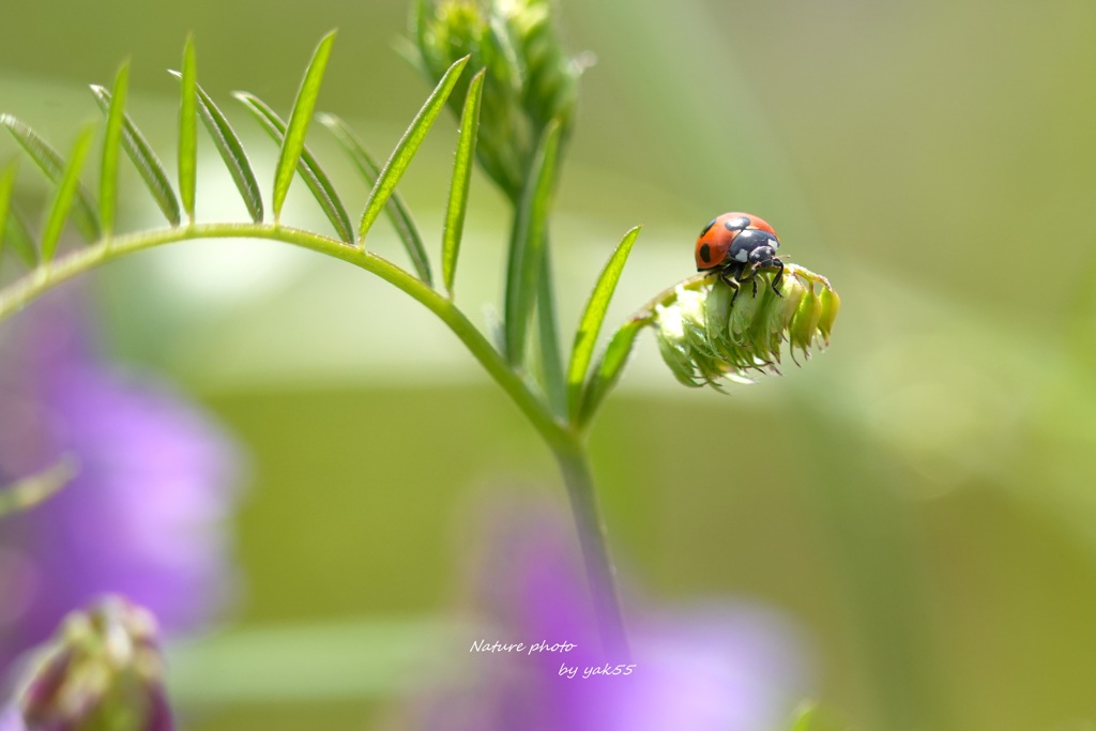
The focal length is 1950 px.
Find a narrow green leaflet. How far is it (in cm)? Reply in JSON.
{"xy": [530, 242], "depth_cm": 14.7}
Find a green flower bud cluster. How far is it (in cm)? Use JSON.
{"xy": [741, 325], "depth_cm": 13.1}
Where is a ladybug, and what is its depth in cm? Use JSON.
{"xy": [739, 248], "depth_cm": 15.3}
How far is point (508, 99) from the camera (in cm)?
15.3
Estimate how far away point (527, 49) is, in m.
0.153
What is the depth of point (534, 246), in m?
0.147
